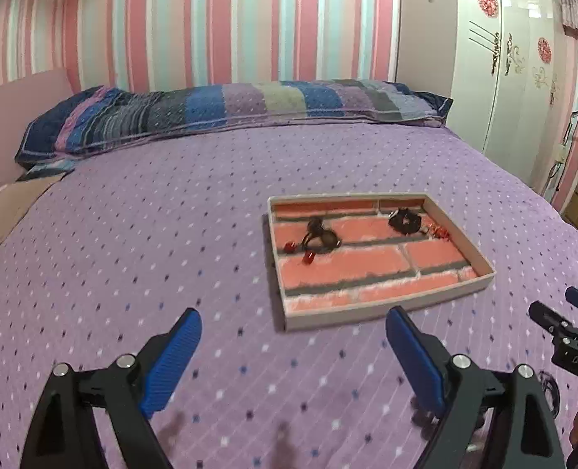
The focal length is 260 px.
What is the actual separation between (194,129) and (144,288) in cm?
76.5

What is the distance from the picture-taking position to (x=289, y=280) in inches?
13.53

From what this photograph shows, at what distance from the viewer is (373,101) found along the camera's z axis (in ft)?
3.461

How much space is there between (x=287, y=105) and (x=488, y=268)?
3.019 ft

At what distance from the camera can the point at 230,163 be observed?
66.5cm

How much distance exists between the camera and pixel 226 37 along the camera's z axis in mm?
1185

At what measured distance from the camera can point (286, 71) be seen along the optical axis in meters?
1.392

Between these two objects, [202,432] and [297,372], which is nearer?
[202,432]

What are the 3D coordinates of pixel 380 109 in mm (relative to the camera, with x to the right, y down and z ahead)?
(425, -587, 1051)

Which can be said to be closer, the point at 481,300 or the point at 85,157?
the point at 481,300

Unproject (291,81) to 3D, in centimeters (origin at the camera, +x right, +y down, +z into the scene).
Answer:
(1.4, -88.1, 129.5)

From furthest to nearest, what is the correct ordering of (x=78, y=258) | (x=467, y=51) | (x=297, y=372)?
(x=467, y=51) → (x=78, y=258) → (x=297, y=372)

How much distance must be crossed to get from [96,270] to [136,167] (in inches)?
18.12

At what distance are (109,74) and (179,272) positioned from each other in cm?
167.3

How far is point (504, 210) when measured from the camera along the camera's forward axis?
1.652ft

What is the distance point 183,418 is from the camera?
0.189 metres

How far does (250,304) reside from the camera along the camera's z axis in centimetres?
31.3

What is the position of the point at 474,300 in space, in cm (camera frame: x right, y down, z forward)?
(28.1, 10.0, 30.6)

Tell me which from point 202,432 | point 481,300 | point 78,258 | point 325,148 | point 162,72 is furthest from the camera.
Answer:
point 162,72

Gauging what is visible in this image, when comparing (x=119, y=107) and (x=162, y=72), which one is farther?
(x=162, y=72)

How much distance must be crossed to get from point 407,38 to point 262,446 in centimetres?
200.3

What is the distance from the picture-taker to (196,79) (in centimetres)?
131.3

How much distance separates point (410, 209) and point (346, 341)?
34.1cm
